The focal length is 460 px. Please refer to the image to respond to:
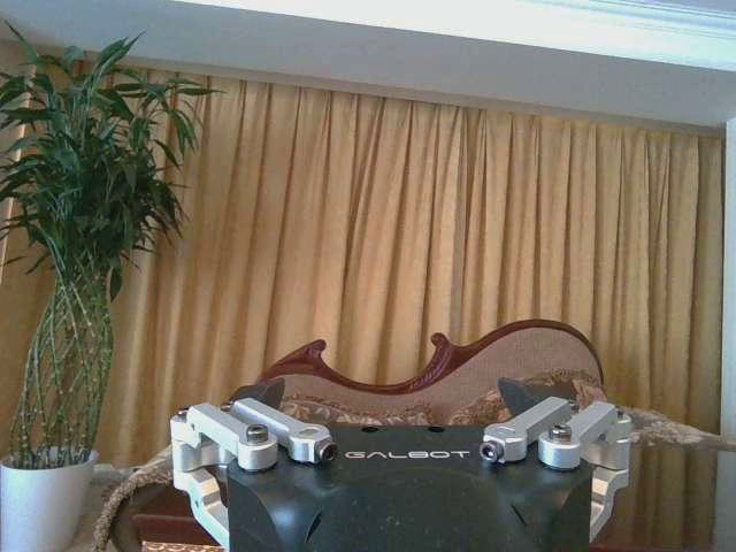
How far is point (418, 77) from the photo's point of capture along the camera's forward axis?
2.346 meters

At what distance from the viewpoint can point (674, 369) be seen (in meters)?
2.760

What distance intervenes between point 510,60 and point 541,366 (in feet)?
4.663

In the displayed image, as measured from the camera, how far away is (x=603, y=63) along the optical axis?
6.708 feet

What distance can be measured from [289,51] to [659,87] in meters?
1.828

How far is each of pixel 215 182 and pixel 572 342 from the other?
2091mm

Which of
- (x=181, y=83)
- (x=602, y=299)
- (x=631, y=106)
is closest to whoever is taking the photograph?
(x=181, y=83)

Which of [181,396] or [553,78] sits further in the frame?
[181,396]

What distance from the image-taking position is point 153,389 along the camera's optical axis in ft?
8.201

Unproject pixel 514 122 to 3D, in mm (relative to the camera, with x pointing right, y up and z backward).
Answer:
(902, 994, -2814)

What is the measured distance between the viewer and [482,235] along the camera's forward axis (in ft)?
8.980

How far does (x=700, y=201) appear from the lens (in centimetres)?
283.9

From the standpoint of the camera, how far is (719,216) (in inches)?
110.68

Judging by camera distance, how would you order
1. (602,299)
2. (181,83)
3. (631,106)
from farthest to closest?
(602,299), (631,106), (181,83)

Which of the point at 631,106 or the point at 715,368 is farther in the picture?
the point at 715,368

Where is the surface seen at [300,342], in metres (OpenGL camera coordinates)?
(-0.397, -0.346, -2.612)

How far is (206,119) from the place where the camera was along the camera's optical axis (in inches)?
103.73

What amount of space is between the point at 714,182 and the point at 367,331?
2.401m

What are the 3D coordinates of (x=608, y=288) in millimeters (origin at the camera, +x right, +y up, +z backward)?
(1467, -38, -2769)

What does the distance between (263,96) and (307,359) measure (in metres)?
1.610

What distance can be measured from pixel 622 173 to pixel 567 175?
1.238 ft

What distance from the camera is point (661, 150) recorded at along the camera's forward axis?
2.873 metres
